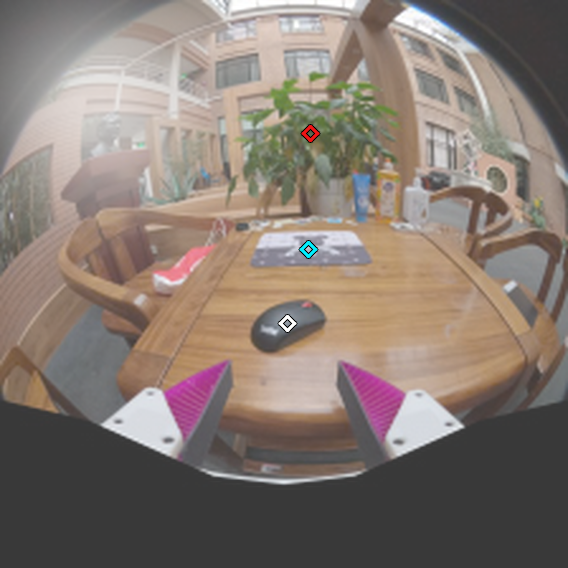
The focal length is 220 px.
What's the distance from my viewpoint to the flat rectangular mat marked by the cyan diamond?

around 49.8 cm

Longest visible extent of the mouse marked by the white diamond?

around 9.3 cm

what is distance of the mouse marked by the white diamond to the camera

around 25.9 cm

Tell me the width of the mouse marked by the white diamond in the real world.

around 5.1 cm

